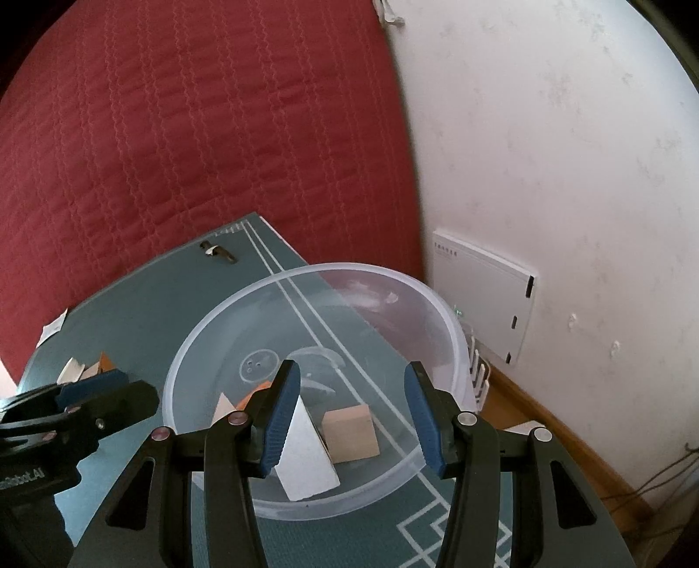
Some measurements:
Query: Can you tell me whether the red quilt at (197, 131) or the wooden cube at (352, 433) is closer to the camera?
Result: The wooden cube is closest.
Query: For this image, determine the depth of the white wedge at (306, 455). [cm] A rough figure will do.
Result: 13 cm from the camera.
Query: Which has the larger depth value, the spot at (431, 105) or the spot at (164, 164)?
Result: Looks like the spot at (431, 105).
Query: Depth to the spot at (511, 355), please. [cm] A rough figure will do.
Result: Depth: 72 cm.
